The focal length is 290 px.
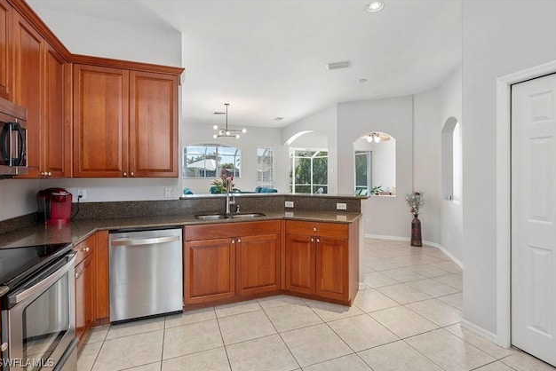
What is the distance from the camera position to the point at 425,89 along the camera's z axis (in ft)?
17.3

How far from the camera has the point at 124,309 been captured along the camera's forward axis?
252cm

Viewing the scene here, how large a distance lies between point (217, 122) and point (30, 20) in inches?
266

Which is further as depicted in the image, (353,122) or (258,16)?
(353,122)

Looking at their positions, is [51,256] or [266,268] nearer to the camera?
[51,256]

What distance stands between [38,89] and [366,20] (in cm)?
298

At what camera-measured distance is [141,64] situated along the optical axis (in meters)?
2.78

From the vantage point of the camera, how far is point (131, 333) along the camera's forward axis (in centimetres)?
243

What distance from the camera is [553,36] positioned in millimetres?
1879

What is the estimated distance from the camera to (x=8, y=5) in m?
1.76

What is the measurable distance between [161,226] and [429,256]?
421 centimetres

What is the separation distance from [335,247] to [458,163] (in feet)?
11.1

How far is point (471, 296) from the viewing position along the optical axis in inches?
97.4

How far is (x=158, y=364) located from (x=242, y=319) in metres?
0.83

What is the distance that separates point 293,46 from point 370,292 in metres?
3.10

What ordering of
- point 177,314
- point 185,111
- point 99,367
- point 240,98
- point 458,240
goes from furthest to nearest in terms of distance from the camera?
point 185,111, point 240,98, point 458,240, point 177,314, point 99,367

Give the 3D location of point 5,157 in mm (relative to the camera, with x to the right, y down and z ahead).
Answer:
(-1513, -156, 1591)

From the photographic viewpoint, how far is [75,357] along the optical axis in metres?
1.84

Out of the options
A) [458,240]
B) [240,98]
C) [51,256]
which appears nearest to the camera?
[51,256]

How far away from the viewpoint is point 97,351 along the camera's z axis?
2.16m

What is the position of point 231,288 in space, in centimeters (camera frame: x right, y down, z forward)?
(-47, 104, 291)

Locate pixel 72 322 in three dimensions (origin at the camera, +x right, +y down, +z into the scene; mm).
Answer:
(-1301, 868, 1818)

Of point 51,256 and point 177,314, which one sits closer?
point 51,256
